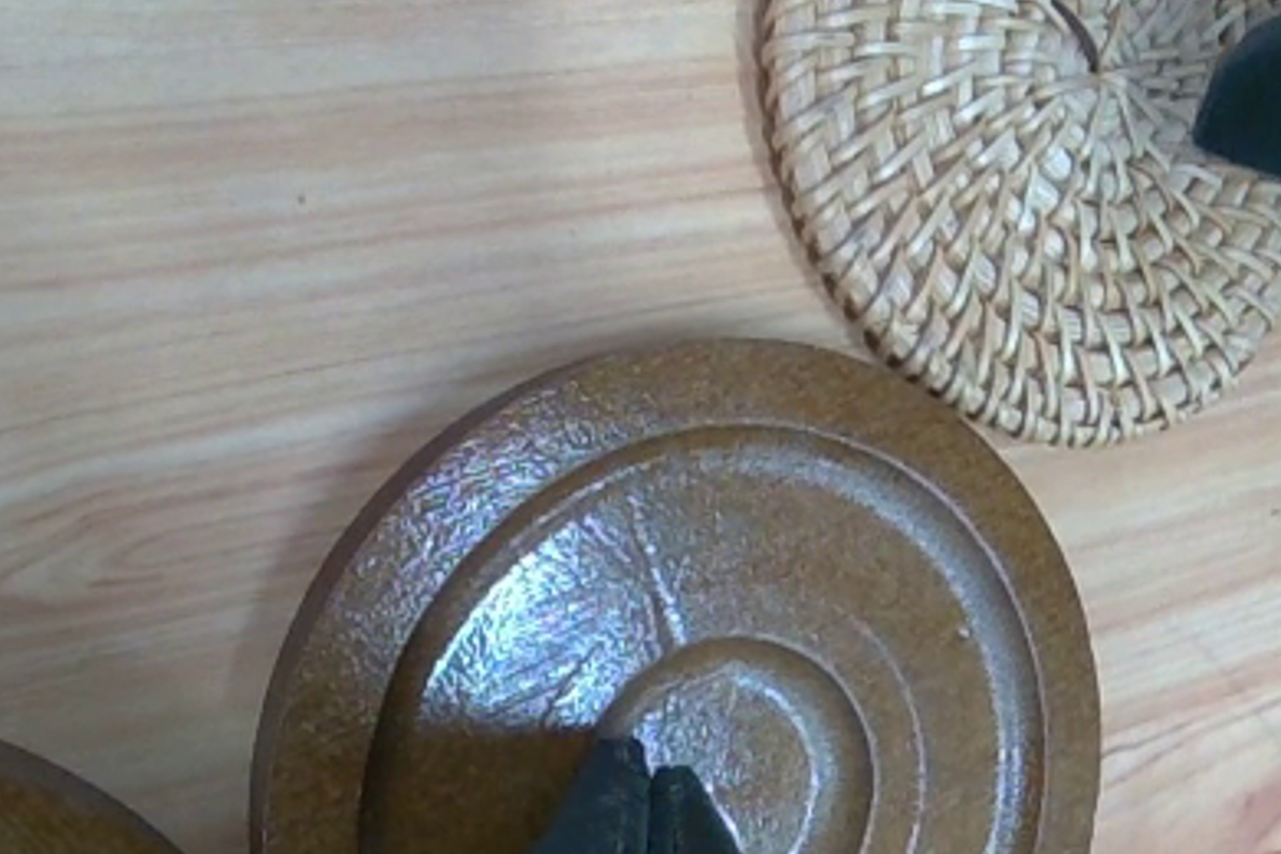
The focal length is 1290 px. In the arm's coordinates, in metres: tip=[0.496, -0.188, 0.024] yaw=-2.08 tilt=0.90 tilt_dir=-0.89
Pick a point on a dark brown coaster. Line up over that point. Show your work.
Dark brown coaster: pixel (862, 576)
Spot straight below the gripper: (620, 768)
Error right in the image ≈ 0.026 m
Error up in the image ≈ 0.024 m
Image right, in the arm's axes = (cos(yaw), sin(yaw)) = (cos(-2.08), sin(-2.08)) = (-0.487, -0.873)
Image up, in the arm's axes = (-sin(yaw), cos(yaw)) = (0.873, -0.487)
Move = error right × image right + error up × image up = 0.026 × (-0.487, -0.873) + 0.024 × (0.873, -0.487) = (0.008, -0.034) m
Target = tip + move = (0.496, -0.188) + (0.008, -0.034) = (0.504, -0.222) m
Distance to move = √(0.008² + (-0.034)²) = 0.035 m
Lined up already (within 0.02 m)? 0.035 ≥ 0.02, so no
